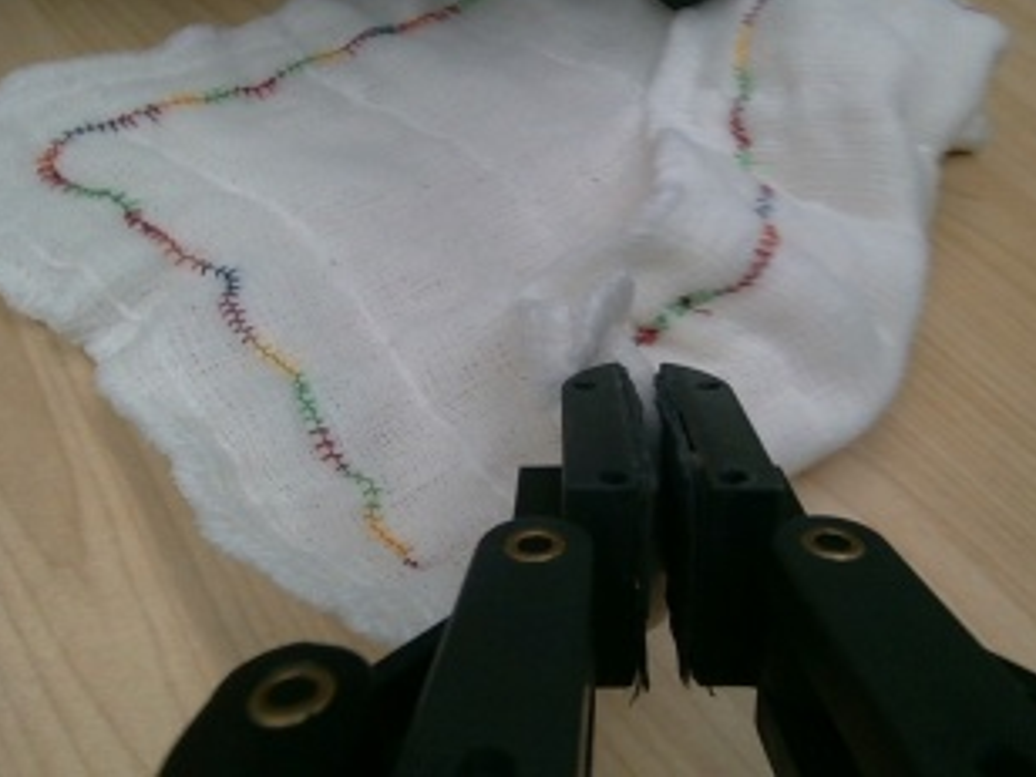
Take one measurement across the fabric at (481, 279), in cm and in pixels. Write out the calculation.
Actual span ≈ 23.1 cm
Opposite edges: (101, 386), (973, 143)
Apparent span = √((973 - 101)² + (386 - 143)²) = 905 px
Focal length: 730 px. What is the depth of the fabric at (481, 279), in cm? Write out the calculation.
Distance from the camera = focal length × actual span / apparent span = 730 × 23.1 / 905 = 18.6 cm
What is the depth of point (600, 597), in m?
0.075
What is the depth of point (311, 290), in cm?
15.9
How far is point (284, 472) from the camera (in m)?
0.130
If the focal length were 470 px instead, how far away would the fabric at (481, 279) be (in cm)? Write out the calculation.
Distance from the camera = focal length × actual span / apparent span = 470 × 23.1 / 905 = 12.0 cm
